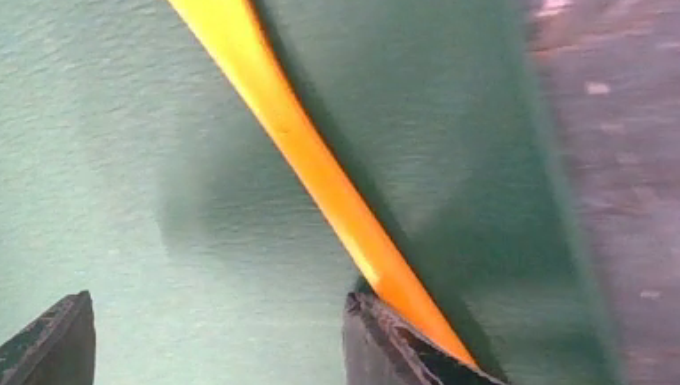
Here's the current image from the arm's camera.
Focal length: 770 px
What depth does the camera see the spot at pixel 389,213 at?
=> ~14.4 cm
Please report the distance between the lens and the spot at pixel 84,117.
=> ~15.5 cm
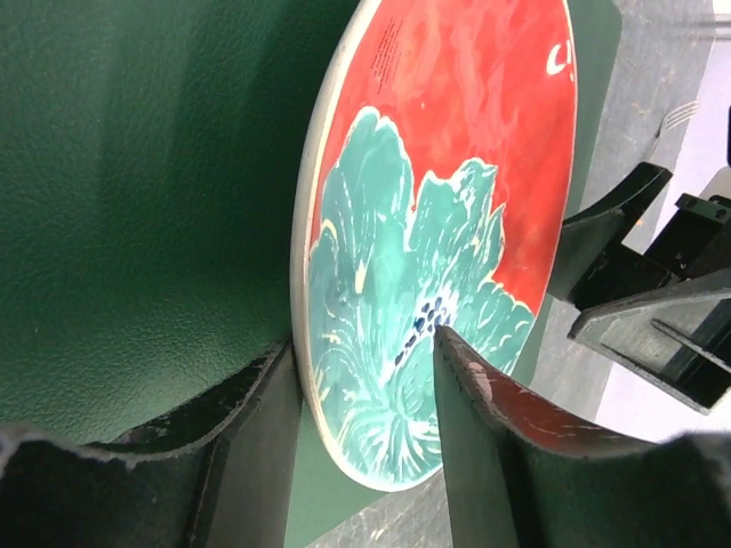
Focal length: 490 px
What depth does the camera see the spot at pixel 515,38 at?
=> ~19.8 cm
Please report the distance between the lens and the spot at pixel 88,61.
=> ~10.6 cm
